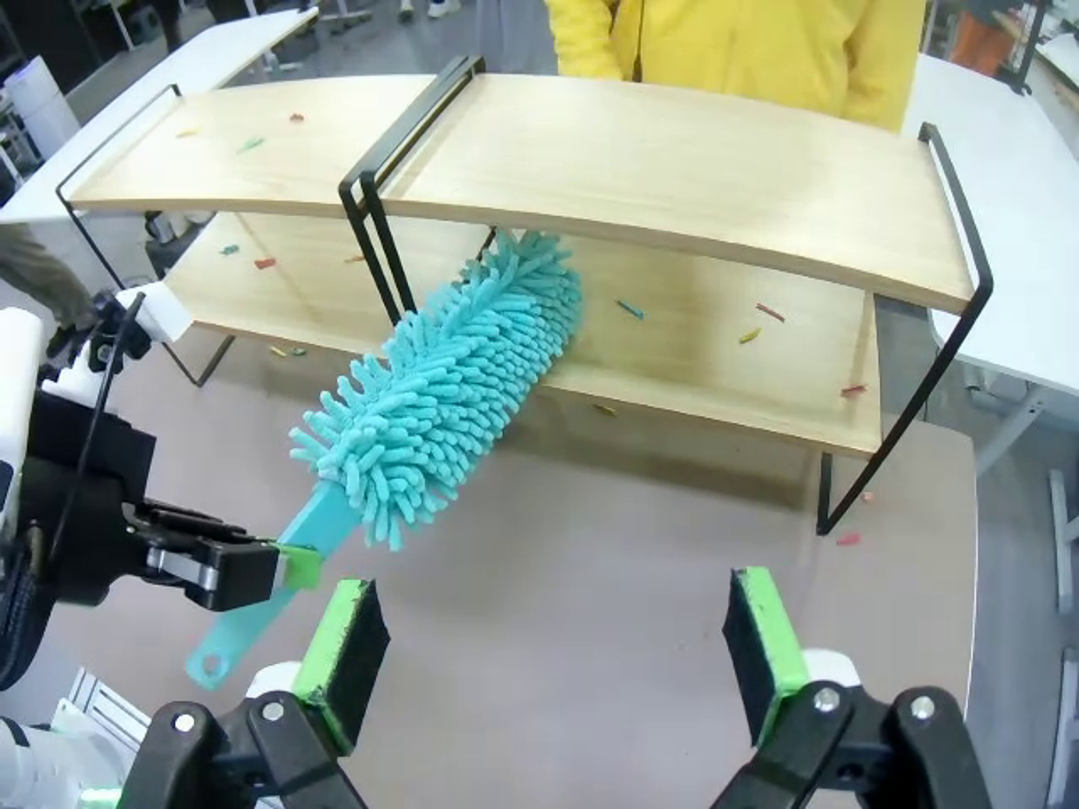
(1) Where along the depth axis is the fluffy turquoise duster, counting from the camera?
Solution: Approx. 35.5 cm.
(2) I'm wondering whether the fluffy turquoise duster is less wide than 6 cm.
Solution: No.
